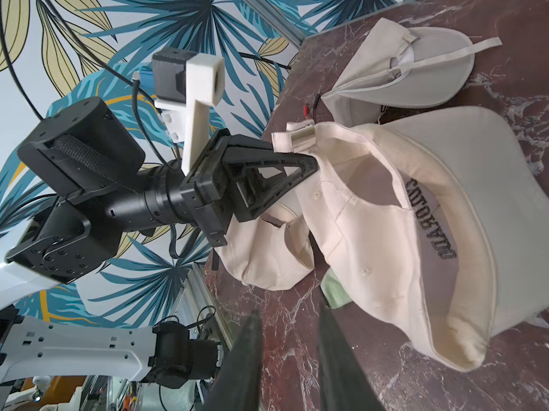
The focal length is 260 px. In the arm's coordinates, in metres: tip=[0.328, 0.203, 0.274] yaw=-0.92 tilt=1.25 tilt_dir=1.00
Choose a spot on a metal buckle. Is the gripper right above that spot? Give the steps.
Metal buckle: at (302, 135)
Where the gripper would land: (496, 361)
Error right in the image ≈ -0.034 m
Error up in the image ≈ 0.142 m
Image right, in the arm's axes = (cos(yaw), sin(yaw)) = (cos(-0.92), sin(-0.92)) = (0.606, -0.796)
Image up, in the arm's axes = (-sin(yaw), cos(yaw)) = (0.796, 0.606)
Move = error right × image right + error up × image up = -0.034 × (0.606, -0.796) + 0.142 × (0.796, 0.606) = (0.092, 0.113) m
Target = tip + move = (0.328, 0.203) + (0.092, 0.113) = (0.420, 0.316) m
Length of the move = √(0.092² + 0.113²) = 0.146 m
Lined up (within 0.02 m)? 0.146 ≥ 0.02, so no
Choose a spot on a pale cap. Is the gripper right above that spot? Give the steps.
Pale cap: at (406, 67)
Where the gripper would land: (496, 361)
Error right in the image ≈ 0.031 m (as if seen from straight overhead; perspective puts the point's pixel left of the landing spot)
Error up in the image ≈ 0.344 m
Image right, in the arm's axes = (cos(yaw), sin(yaw)) = (cos(-0.92), sin(-0.92)) = (0.606, -0.796)
Image up, in the arm's axes = (-sin(yaw), cos(yaw)) = (0.796, 0.606)
Move = error right × image right + error up × image up = 0.031 × (0.606, -0.796) + 0.344 × (0.796, 0.606) = (0.293, 0.184) m
Target = tip + move = (0.328, 0.203) + (0.293, 0.184) = (0.621, 0.387) m
Length of the move = √(0.293² + 0.184²) = 0.346 m
Lined up (within 0.02 m)? 0.346 ≥ 0.02, so no
